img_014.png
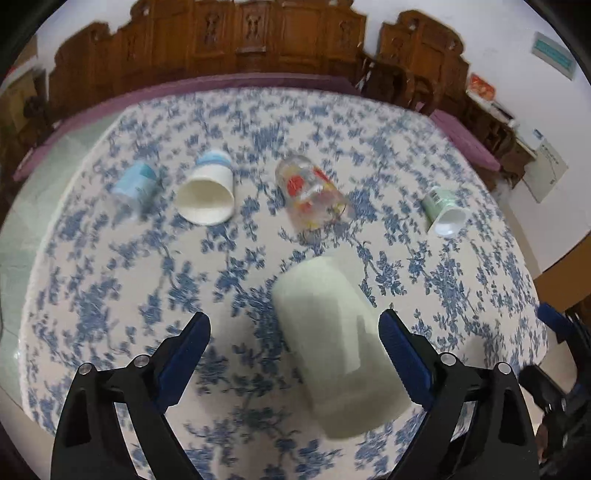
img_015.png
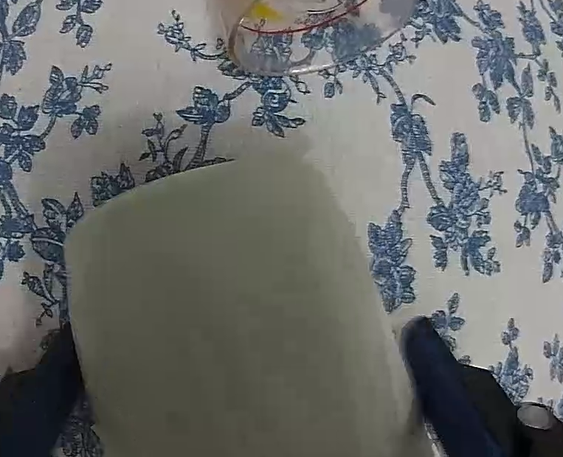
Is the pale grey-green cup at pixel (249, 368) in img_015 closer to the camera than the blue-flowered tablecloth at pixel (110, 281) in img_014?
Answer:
yes
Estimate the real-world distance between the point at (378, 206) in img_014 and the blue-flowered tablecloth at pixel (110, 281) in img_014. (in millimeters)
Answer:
377
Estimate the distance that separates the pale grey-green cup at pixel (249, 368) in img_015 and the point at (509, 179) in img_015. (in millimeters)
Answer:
154
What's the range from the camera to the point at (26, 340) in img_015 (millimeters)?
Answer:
128
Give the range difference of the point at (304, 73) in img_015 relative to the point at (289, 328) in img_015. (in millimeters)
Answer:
64
